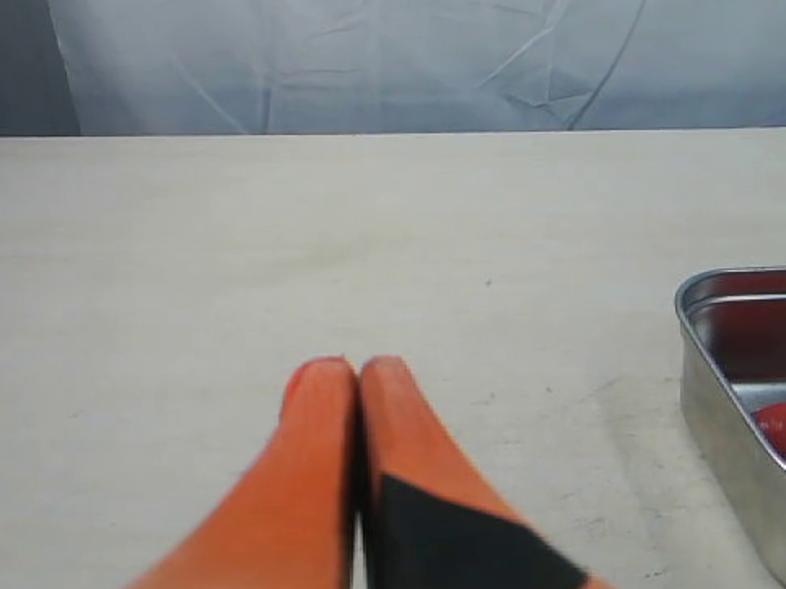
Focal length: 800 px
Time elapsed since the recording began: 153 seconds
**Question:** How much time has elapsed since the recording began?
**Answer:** A total of 153 seconds has elapsed since the recording began.

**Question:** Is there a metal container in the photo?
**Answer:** Yes, there is a metal container at the right edge of the photo.

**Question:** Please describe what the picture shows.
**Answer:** The picture shows orange gripper fingers over a pale, lightly marked surface, with a red object partly hidden behind their tips, a silver metal container holding something red at the right, and a wrinkled greyish sheet in the background.

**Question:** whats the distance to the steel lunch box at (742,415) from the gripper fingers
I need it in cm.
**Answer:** 22.8

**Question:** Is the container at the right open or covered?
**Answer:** Open at the top

